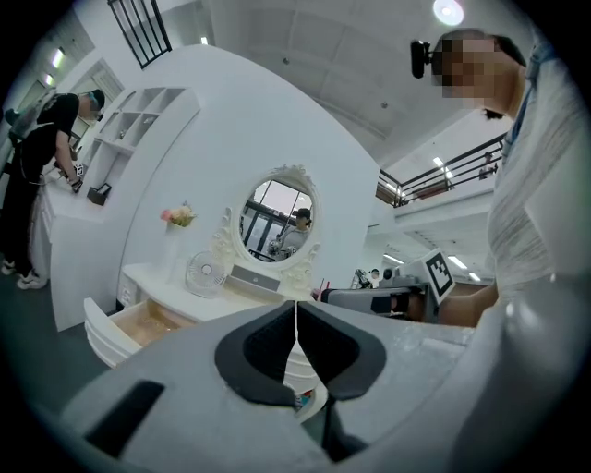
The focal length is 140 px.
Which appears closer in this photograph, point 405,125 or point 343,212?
point 343,212

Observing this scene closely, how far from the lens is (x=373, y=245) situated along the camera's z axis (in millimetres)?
3989

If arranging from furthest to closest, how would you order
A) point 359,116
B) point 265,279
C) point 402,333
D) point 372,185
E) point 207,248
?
point 359,116
point 372,185
point 207,248
point 265,279
point 402,333

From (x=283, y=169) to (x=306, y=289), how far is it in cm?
78.5

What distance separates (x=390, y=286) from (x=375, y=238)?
4.515 meters

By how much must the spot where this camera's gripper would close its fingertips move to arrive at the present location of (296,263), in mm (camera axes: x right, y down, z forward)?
(3, 131, 733)

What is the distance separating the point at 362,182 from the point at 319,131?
0.551 metres

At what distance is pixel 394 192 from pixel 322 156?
3.444 m

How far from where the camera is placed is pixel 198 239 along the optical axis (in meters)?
0.747

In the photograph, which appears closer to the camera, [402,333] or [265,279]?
[402,333]

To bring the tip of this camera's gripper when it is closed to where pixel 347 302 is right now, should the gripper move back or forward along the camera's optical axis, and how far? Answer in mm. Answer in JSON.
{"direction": "forward", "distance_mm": 33}

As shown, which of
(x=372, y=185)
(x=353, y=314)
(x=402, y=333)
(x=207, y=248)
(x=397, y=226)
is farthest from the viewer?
(x=397, y=226)

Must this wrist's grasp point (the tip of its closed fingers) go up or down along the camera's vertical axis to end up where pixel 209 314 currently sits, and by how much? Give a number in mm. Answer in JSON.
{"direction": "down", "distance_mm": 223}

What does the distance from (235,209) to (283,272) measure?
1.598 ft

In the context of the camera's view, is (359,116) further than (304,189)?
Yes

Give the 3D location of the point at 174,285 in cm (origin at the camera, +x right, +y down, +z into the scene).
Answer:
(-48.2, 21.0, 43.8)

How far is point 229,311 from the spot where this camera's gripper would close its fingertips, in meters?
0.510

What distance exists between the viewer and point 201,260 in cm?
48.5

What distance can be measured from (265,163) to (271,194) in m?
0.212

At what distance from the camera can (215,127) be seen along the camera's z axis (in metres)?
0.851

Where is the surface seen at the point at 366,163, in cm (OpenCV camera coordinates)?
(61.9, -60.9, 106.5)

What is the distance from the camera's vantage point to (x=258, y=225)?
36.21 inches

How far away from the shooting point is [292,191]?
0.952m

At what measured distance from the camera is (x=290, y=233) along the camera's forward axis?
3.157ft

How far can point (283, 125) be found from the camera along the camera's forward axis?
0.929 metres

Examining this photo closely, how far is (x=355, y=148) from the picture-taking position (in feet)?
3.464

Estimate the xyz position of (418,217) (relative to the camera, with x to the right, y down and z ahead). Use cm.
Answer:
(255.1, -33.4, 231.3)
